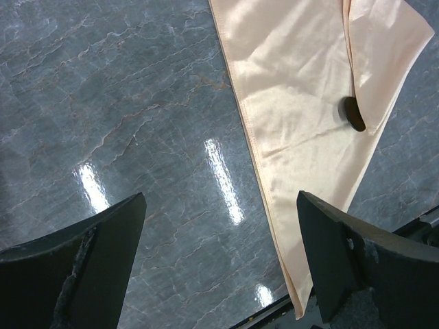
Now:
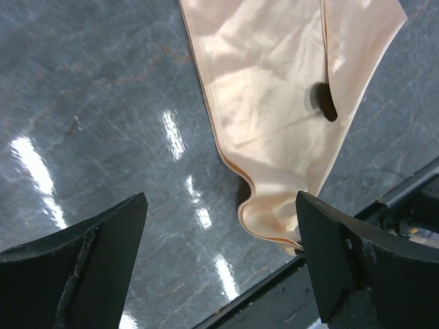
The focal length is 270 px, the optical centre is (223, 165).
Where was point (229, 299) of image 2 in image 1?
[262, 305]
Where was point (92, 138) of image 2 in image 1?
[145, 151]
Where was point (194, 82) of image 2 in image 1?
[228, 105]
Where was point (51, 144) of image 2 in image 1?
[115, 156]
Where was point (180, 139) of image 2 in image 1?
[216, 153]
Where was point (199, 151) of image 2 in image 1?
[233, 164]
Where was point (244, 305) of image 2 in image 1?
[277, 314]
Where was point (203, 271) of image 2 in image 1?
[236, 275]
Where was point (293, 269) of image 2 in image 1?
hidden
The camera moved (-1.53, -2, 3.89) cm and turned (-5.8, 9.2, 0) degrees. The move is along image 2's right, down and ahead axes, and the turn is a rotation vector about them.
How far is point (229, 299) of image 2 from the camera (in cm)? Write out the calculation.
In image 1: (262, 305)
Lens distortion: small
Corrected for the turn = (262, 305) rotated by (5.8, -9.2, 0) degrees = (218, 271)
Shift in y = 271 − 299 = -28 px
Pixels from centre = 271 − 165 = 106 px
Depth = (focal length × move down − pixels from centre × move ahead) ÷ shift = (270 × (-2) − 106 × 3.89) ÷ (-28) = (-540 − 412.34) ÷ (-28) = -952.34 ÷ (-28) = 34.0 cm
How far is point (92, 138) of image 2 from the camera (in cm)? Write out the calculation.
In image 1: (145, 151)
Lens distortion: small
Corrected for the turn = (145, 151) rotated by (5.8, -9.2, 0) degrees = (94, 122)
Shift in y = 122 − 138 = -16 px
Pixels from centre = 122 − 165 = -43 px
Depth = (focal length × move down − pixels from centre × move ahead) ÷ shift = (270 × (-2) − (-43) × 3.89) ÷ (-16) = (-540 − (-167.27)) ÷ (-16) = -372.73 ÷ (-16) = 23.3 cm
